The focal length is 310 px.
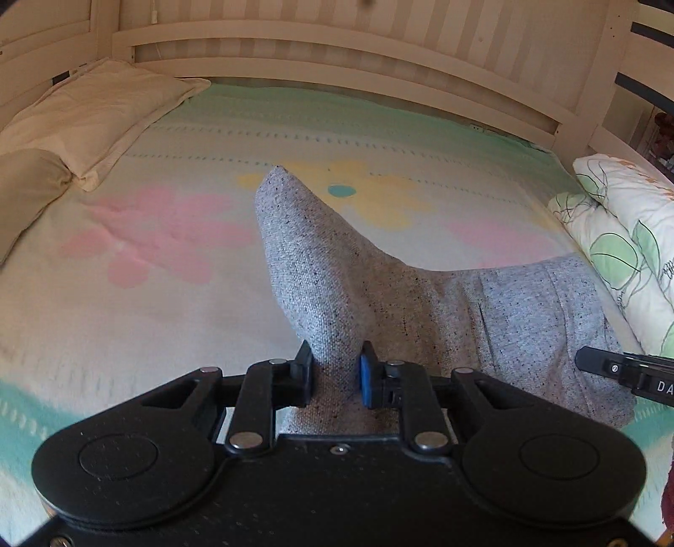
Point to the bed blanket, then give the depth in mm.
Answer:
[169,253], 335 mm

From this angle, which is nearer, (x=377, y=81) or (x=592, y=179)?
(x=592, y=179)

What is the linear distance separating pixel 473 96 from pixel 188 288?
1.119 m

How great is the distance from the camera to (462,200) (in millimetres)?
560

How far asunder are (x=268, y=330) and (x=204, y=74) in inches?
37.81

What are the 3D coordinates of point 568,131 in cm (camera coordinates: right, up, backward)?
(88.7, 57.3, -90.7)

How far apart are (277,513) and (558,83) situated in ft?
4.576

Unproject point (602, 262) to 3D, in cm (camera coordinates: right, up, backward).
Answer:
(52.5, 3.1, -48.0)

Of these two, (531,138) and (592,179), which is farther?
(531,138)

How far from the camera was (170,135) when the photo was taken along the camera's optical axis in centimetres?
56.6

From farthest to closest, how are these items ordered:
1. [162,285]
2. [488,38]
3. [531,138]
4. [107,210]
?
[531,138] → [488,38] → [107,210] → [162,285]

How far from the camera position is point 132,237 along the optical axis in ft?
1.113

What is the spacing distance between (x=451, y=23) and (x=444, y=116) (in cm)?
36.3

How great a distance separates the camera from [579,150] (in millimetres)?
938

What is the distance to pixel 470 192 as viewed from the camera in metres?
0.601

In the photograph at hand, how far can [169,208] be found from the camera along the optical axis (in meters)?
0.393

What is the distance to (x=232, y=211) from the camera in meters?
0.412

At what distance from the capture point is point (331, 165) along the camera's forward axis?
1.826 feet

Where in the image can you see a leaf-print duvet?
(624, 253)
